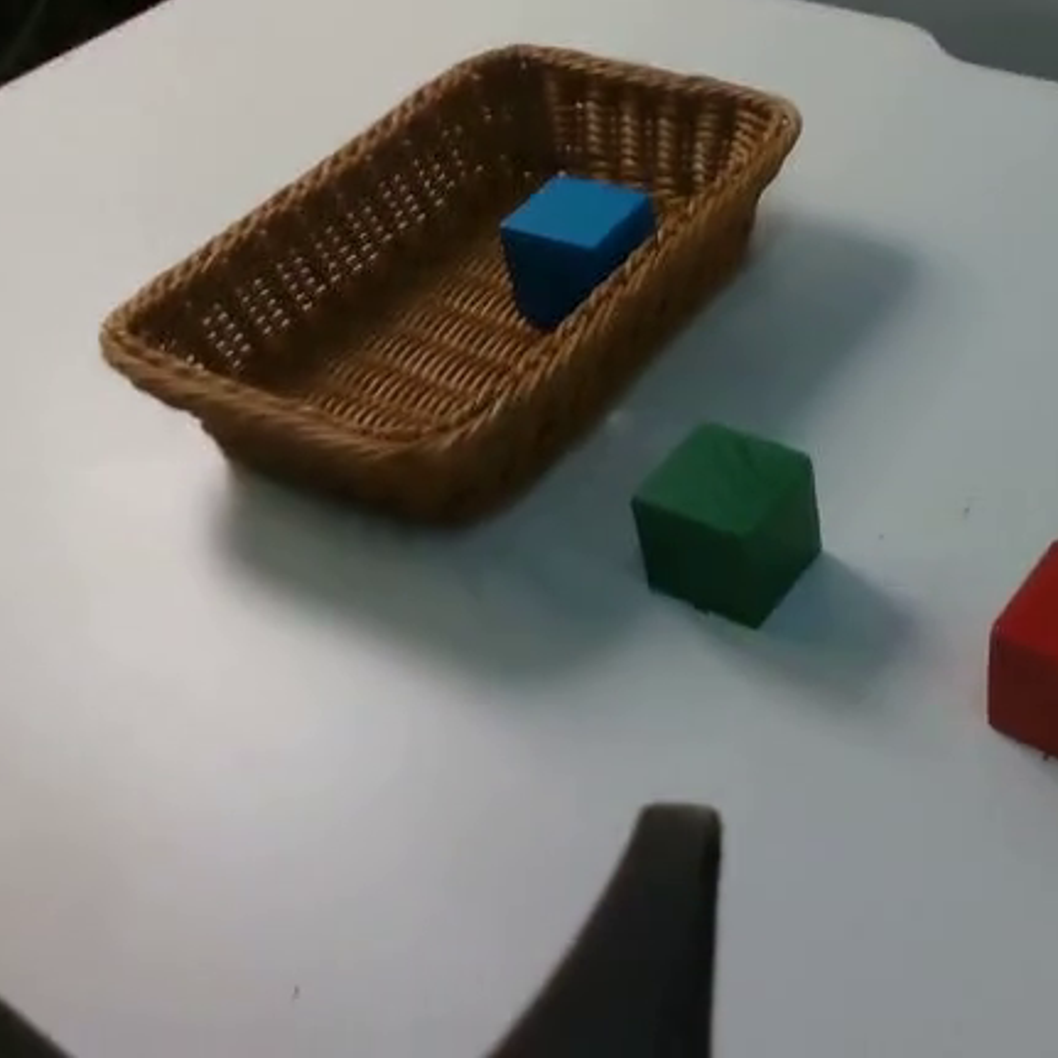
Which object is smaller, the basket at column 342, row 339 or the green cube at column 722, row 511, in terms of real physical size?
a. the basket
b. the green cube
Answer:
b
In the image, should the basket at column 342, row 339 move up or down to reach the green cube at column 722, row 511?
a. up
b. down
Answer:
b
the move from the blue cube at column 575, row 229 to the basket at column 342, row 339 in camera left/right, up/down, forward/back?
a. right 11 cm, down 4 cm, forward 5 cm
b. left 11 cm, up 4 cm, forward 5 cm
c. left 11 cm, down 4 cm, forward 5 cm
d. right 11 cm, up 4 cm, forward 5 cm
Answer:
c
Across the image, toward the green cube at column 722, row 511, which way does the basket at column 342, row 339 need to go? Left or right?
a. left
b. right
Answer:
b
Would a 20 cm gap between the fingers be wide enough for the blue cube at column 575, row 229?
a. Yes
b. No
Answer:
a
